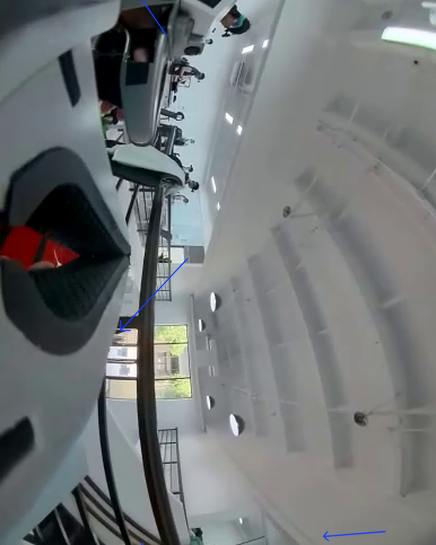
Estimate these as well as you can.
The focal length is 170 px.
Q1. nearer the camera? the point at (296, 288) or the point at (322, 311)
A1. the point at (322, 311)

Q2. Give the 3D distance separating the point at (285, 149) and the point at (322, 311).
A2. 3.38 m

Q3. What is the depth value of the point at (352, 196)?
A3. 2.23 m

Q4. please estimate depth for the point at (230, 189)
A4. 3.73 m

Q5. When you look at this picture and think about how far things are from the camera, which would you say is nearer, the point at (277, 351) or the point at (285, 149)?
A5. the point at (285, 149)

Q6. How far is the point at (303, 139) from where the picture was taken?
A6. 2.60 m

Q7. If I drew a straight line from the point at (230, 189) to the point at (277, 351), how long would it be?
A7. 4.42 m

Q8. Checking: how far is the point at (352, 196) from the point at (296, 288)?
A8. 2.23 m

